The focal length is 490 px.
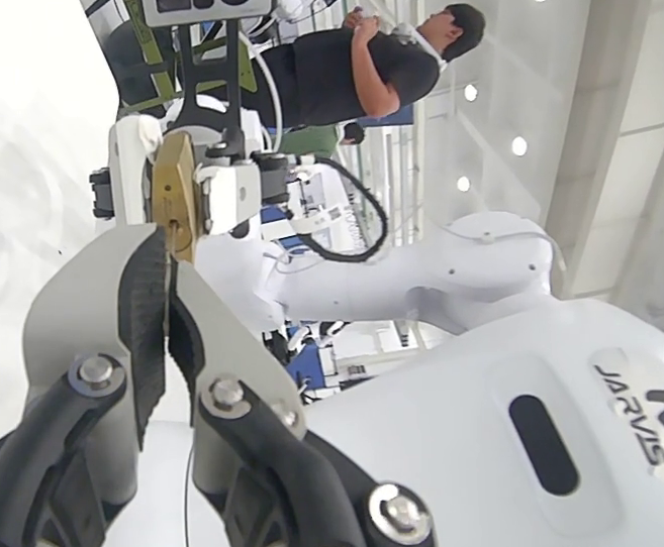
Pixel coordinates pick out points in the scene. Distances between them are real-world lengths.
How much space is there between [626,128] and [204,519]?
4.463m

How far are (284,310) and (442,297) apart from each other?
0.178 m

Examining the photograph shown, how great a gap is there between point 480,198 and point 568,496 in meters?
5.789

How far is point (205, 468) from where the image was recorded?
88 millimetres

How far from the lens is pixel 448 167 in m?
6.026

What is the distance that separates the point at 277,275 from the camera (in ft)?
2.019

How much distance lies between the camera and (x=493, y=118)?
548.2cm

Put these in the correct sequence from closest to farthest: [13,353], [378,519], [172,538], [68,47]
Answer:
[378,519] < [13,353] < [172,538] < [68,47]

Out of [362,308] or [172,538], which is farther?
[362,308]

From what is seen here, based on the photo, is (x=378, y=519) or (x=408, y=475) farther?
(x=408, y=475)

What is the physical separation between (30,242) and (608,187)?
475.2cm

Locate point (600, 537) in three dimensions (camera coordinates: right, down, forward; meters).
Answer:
(0.153, 0.153, 0.327)

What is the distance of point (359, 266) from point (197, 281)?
49.9cm

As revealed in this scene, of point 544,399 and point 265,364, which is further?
point 544,399

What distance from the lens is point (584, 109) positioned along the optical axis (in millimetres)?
4481

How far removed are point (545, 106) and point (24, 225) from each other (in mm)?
5144

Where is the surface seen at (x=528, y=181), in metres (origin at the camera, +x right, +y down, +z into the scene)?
(1.830, -0.891, 5.356)

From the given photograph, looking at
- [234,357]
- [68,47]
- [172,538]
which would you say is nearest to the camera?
[234,357]

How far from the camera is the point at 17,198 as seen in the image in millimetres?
340

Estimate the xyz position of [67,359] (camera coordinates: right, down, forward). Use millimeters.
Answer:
(-48, 17, 82)

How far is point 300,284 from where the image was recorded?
0.612 metres

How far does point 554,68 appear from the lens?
4598mm

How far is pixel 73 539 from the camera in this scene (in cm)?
7.2
